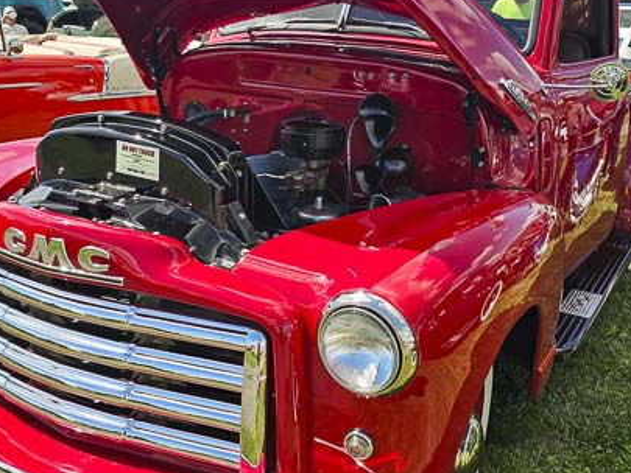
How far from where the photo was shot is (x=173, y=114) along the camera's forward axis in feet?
11.6

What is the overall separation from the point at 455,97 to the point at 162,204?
117 cm

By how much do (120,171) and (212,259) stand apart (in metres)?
0.54

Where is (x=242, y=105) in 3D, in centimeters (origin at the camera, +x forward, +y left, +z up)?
(323, 31, 56)

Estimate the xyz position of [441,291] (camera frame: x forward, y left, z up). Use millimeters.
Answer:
(1893, -312, -136)

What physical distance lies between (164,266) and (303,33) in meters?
1.69

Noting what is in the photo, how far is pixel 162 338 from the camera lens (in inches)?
77.1

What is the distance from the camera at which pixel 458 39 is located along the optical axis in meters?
2.24

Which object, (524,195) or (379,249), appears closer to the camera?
(379,249)

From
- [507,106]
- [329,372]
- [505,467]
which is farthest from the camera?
[505,467]

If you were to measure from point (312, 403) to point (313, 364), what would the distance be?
10 cm

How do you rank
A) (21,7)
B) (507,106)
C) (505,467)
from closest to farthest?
(507,106), (505,467), (21,7)

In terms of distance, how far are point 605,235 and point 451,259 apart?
2507 mm

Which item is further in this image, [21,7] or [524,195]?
[21,7]

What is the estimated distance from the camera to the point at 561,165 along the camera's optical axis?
3.03m

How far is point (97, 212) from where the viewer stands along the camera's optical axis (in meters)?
2.22

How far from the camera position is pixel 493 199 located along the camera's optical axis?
254 centimetres

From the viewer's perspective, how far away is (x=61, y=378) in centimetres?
207

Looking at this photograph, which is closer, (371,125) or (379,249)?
(379,249)

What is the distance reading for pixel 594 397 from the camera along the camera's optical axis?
11.4 ft

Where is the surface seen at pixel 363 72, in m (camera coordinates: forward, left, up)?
(2.94, -0.19, 0.63)

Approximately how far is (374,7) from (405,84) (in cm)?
31

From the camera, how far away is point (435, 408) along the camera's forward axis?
6.22 ft
